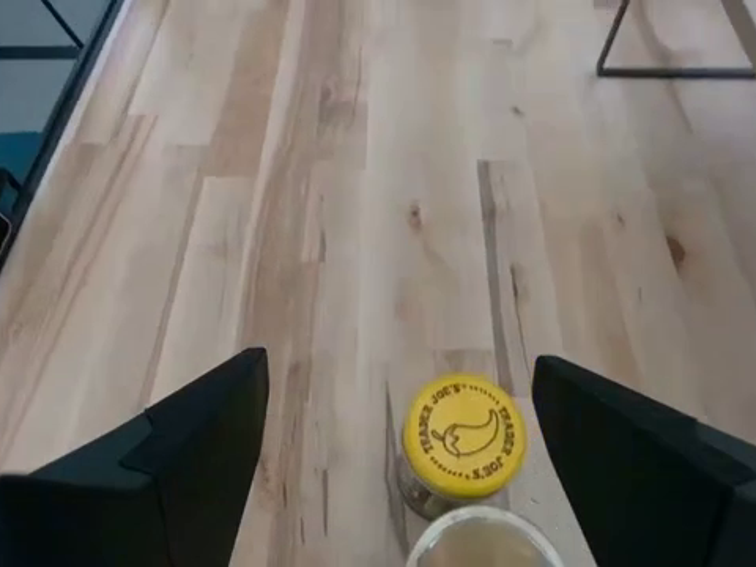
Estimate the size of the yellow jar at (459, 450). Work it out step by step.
True span ≈ 4.8 cm
Edges: (433, 381), (478, 499)
Span in the image = √((478 - 433)² + (499 - 381)²) = 126 px
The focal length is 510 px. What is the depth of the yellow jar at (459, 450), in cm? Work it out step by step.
Depth = focal length × true span / span in the image = 510 × 4.8 / 126 = 19.4 cm
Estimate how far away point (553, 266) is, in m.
0.362
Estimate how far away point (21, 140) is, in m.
0.459
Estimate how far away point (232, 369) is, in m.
0.094
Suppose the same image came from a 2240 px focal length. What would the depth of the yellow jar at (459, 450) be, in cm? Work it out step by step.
Depth = focal length × true span / span in the image = 2240 × 4.8 / 126 = 85.3 cm
